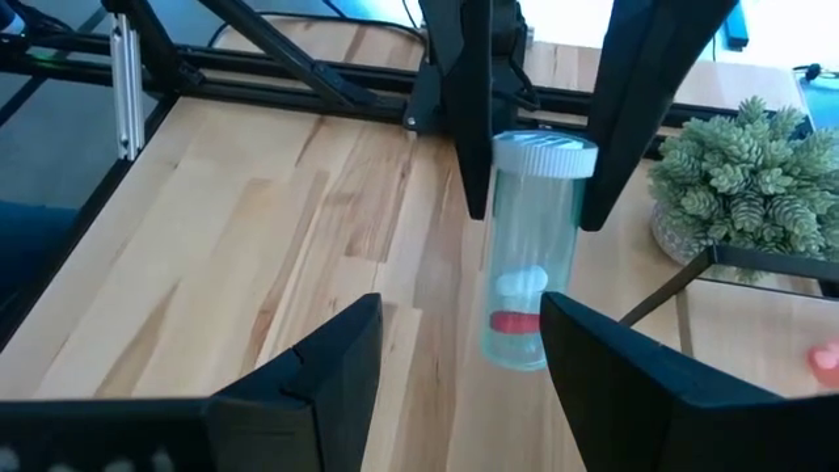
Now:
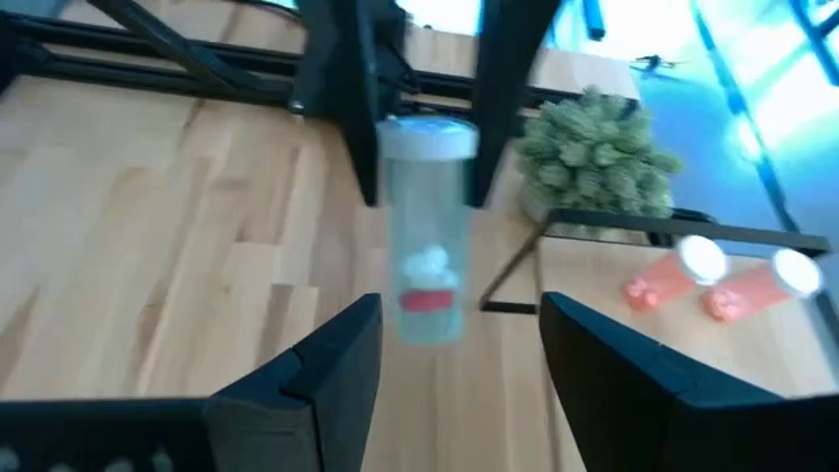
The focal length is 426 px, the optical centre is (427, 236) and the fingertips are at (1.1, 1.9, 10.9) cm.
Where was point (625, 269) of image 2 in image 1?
[809, 329]
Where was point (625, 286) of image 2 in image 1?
[812, 352]
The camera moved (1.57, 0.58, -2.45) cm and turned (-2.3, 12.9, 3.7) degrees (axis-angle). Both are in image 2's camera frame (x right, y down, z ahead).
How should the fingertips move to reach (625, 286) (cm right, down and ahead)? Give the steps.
Same point in image 1: (812, 352)
Lens distortion: small
With the camera's turn undone = (812, 352) rotated by (2.3, -12.9, -3.7) degrees = (668, 300)
Parallax in x = 668 − 625 = 43 px
Pixels from centre = 668 − 427 = 241 px
Depth = (focal length × move right − pixels from centre × move ahead) / parallax = (426 × 1.57 − 241 × (-2.45)) / 43 = (668.82 − (-590.45)) / 43 = 1259.27 / 43 = 29.3 cm
Right of the camera ≈ 13.8 cm
Down from the camera ≈ 3.5 cm
Offset = (right, down, depth) − fingertips = (13.8, 3.5, 29.3) − (1.1, 1.9, 10.9) = (12.7, 1.6, 18.4) cm
Between the fingers? no
